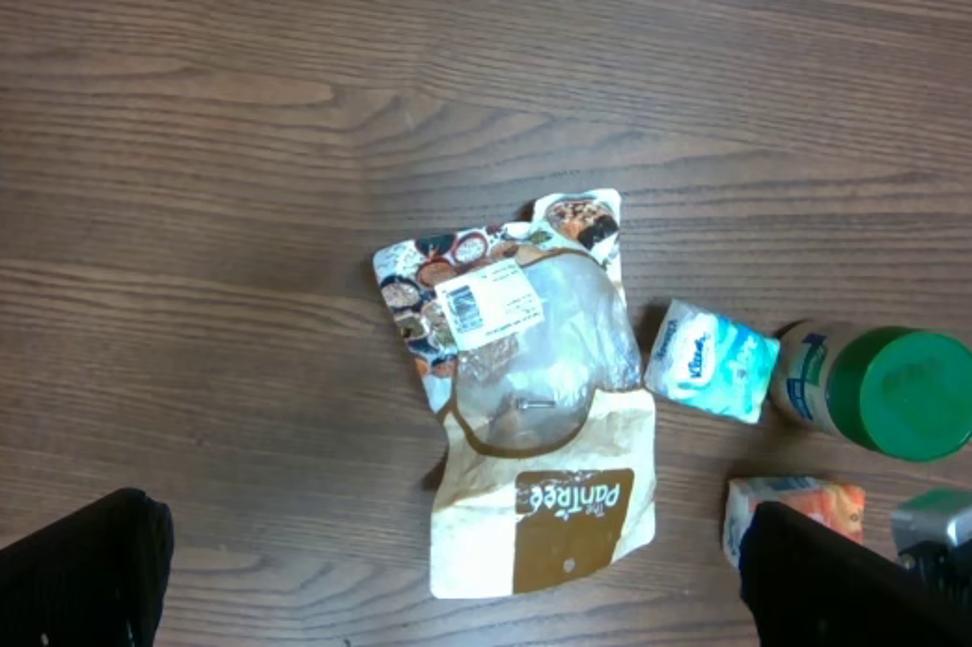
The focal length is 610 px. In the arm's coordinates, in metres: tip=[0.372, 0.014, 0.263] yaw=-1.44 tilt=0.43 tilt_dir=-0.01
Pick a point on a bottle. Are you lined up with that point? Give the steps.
Bottle: pixel (883, 385)
Spot straight below the gripper: (421, 360)
Error right in the image ≈ 0.224 m
Error up in the image ≈ -0.005 m
Image right, in the arm's axes = (cos(yaw), sin(yaw)) = (cos(-1.44), sin(-1.44)) = (0.130, -0.991)
Image up, in the arm's axes = (-sin(yaw), cos(yaw)) = (0.991, 0.130)
Move = error right × image right + error up × image up = 0.224 × (0.130, -0.991) + (-0.005) × (0.991, 0.130) = (0.024, -0.223) m
Target = tip + move = (0.372, 0.014) + (0.024, -0.223) = (0.396, -0.209) m
Length of the move = √(0.024² + (-0.223)²) = 0.224 m
Lined up (within 0.02 m)? 0.224 ≥ 0.02, so no
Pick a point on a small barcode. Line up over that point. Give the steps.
Small barcode: pixel (469, 321)
Spot straight below the gripper: (421, 360)
Error right in the image ≈ 0.024 m
Error up in the image ≈ 0.022 m
Image right, in the arm's axes = (cos(yaw), sin(yaw)) = (cos(-1.44), sin(-1.44)) = (0.130, -0.991)
Image up, in the arm's axes = (-sin(yaw), cos(yaw)) = (0.991, 0.130)
Move = error right × image right + error up × image up = 0.024 × (0.130, -0.991) + 0.022 × (0.991, 0.130) = (0.025, -0.021) m
Target = tip + move = (0.372, 0.014) + (0.025, -0.021) = (0.397, -0.007) m
Length of the move = √(0.025² + (-0.021)²) = 0.033 m
Lined up before the move (within 0.02 m)? 0.033 ≥ 0.02, so no
